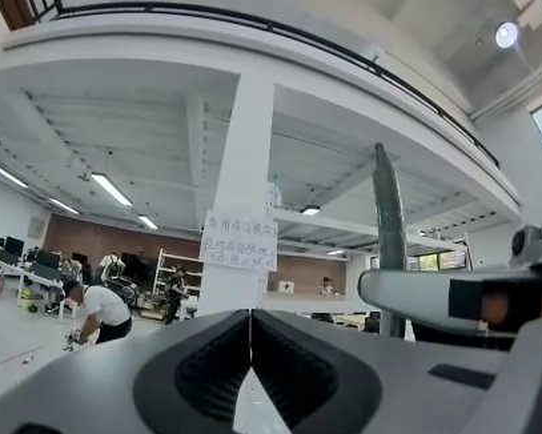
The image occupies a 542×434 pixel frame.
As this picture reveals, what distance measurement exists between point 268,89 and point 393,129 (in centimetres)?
97.5

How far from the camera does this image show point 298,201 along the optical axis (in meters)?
3.447

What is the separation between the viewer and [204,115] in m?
1.616

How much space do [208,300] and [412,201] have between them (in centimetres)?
352.4

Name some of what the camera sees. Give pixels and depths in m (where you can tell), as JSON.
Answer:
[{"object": "handle", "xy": [389, 232]}, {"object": "paper sign", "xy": [241, 241], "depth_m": 0.748}]

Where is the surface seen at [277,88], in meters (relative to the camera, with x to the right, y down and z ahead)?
(0.054, -0.782, 1.095)

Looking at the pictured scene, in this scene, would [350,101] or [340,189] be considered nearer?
[350,101]

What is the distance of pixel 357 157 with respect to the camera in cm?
212.7

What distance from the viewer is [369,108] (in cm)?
128.5

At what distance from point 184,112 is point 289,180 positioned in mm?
1617

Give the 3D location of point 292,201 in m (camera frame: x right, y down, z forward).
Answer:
(0.371, -0.265, 3.463)

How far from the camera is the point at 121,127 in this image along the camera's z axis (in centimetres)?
170.2

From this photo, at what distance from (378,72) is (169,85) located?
2.302 metres

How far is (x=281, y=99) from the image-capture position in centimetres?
117.2

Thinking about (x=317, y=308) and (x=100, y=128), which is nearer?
(x=317, y=308)

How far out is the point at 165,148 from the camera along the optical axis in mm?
2118

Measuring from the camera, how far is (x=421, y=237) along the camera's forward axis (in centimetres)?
121.6

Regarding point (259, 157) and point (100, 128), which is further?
point (100, 128)
